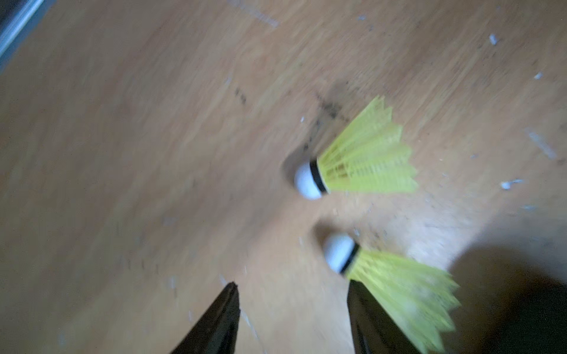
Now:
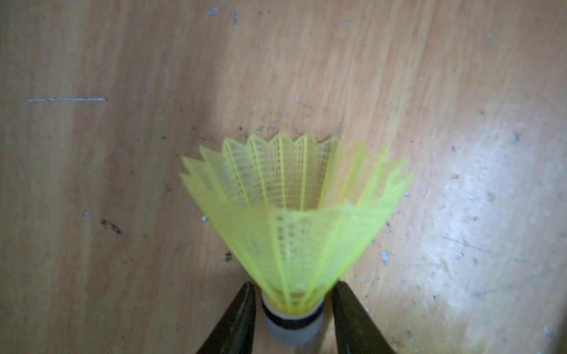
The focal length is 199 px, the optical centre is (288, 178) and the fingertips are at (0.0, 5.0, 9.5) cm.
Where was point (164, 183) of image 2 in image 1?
[288, 88]
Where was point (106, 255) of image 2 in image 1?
[227, 111]
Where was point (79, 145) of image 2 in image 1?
[246, 40]
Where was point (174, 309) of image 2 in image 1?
[255, 163]
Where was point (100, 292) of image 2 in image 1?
[211, 131]
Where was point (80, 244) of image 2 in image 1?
[213, 96]
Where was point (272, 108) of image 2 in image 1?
[368, 82]
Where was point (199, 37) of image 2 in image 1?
[347, 26]
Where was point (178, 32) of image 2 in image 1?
[338, 16]
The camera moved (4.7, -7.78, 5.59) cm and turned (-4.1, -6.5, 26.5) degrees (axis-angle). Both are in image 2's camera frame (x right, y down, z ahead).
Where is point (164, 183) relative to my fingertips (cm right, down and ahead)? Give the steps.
In image 1: (288, 88)
Lens distortion: small
Without the rotation = (288, 88) rotated by (4.1, 6.5, -26.5) degrees = (265, 76)
Shift in y = 76 - 183 = -107 px
Pixels from centre = 76 - 178 = -102 px
Depth = (focal length * move down - pixels from centre * move ahead) / shift = (199 * (-7.78) - (-102) * 5.59) / (-107) = (-1548.22 - (-570.18)) / (-107) = -978.04 / (-107) = 9.1 cm
Right of the camera = (x - centre x) * depth / focal length = (164 - 288) * 9.1 / 199 = -5.7 cm
Down from the camera = (y - centre y) * depth / focal length = (183 - 178) * 9.1 / 199 = 0.2 cm
Offset = (right, down, depth) - fingertips = (-5.7, 0.2, 9.1) - (0.0, 5.0, 9.5) = (-5.7, -4.8, -0.4) cm
If I closed now, would that point be between the fingertips? no
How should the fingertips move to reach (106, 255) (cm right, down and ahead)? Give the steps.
In image 1: (227, 111)
Lens distortion: small, but non-square pixels can throw off triangulation
Estimated depth ~ 10.5 cm
Right of the camera ~ -9.7 cm
Down from the camera ~ 3.8 cm
Offset = (right, down, depth) - fingertips = (-9.7, 3.8, 10.5) - (0.0, 5.0, 9.5) = (-9.7, -1.2, 1.0) cm
If I closed now, would that point be between the fingertips? no
